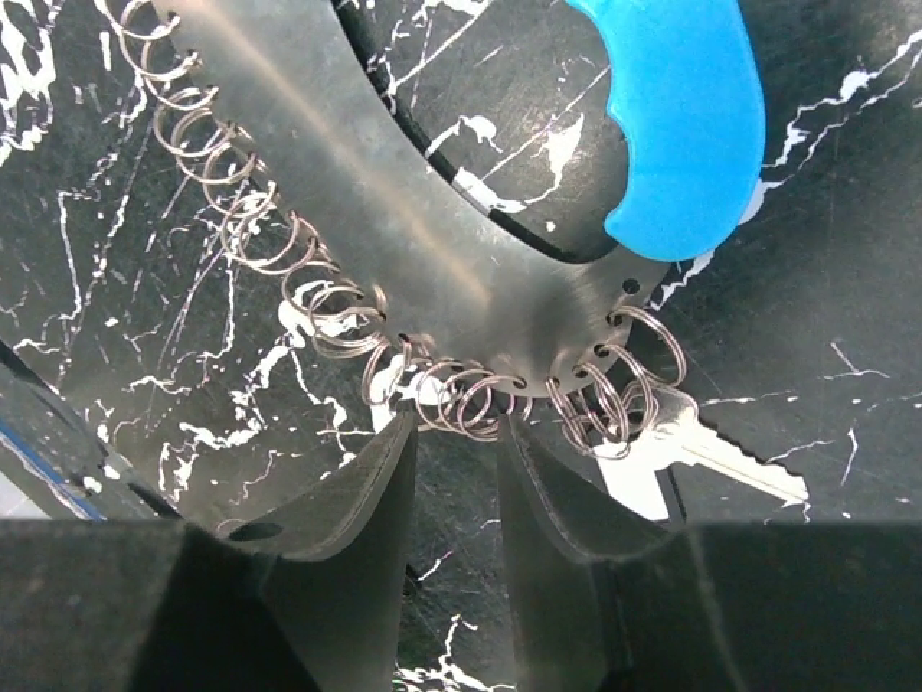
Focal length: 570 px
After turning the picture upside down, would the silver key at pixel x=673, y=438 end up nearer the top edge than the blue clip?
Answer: yes
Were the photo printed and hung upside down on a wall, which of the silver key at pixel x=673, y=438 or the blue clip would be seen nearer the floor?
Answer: the blue clip
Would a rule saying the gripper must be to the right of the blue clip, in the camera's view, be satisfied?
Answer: no
